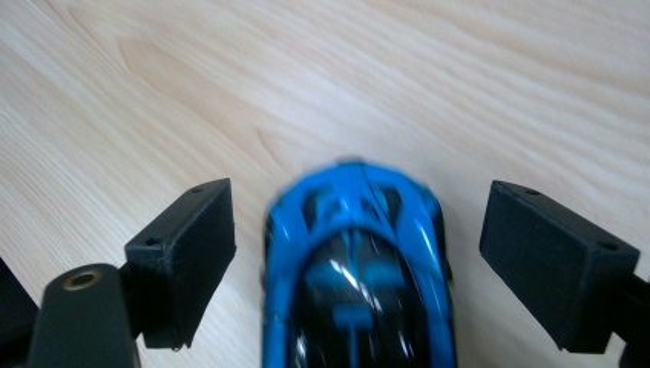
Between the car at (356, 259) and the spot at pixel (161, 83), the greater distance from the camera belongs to the spot at pixel (161, 83).
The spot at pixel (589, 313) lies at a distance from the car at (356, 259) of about 6.5 centimeters.
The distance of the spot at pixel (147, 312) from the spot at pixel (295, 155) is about 10.6 centimeters.
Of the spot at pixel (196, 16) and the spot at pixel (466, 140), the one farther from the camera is the spot at pixel (196, 16).
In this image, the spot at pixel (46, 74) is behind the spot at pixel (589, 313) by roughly 14.4 centimeters.
